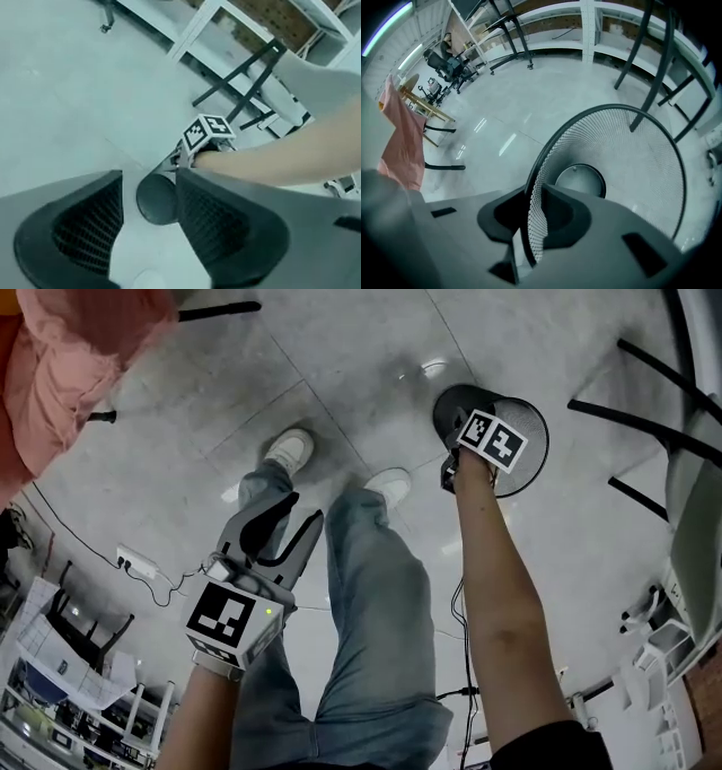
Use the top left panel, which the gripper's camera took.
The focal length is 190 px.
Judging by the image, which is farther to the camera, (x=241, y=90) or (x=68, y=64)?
(x=241, y=90)

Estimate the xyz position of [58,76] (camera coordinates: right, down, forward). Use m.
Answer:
(-0.538, -0.276, 0.674)

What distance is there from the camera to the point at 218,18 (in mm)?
1600

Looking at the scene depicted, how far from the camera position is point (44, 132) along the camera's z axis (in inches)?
21.72

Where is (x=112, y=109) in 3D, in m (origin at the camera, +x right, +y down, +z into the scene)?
(-0.305, -0.147, 0.787)

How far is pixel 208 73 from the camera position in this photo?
164.1 cm

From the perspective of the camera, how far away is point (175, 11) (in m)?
1.605

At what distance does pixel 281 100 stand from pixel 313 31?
1325 mm

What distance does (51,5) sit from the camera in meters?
0.816

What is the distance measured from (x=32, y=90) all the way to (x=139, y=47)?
84.8 centimetres

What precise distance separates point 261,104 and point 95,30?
1.396 m

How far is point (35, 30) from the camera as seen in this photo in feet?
2.196

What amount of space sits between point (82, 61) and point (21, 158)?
58.0cm

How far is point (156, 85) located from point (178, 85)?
205mm

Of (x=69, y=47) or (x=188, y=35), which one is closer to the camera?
(x=69, y=47)

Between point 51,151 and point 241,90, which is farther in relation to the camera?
point 241,90

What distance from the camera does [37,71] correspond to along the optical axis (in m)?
0.612

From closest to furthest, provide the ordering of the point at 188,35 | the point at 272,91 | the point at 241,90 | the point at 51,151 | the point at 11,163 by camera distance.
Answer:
the point at 11,163 → the point at 51,151 → the point at 272,91 → the point at 188,35 → the point at 241,90

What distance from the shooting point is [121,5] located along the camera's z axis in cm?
140.3

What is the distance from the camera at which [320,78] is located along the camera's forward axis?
607mm

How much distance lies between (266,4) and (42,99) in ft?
6.518

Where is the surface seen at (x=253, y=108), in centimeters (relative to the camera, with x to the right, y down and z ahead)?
(74.3, -33.4, 183.1)

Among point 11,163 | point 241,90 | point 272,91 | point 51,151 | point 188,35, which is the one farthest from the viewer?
point 241,90
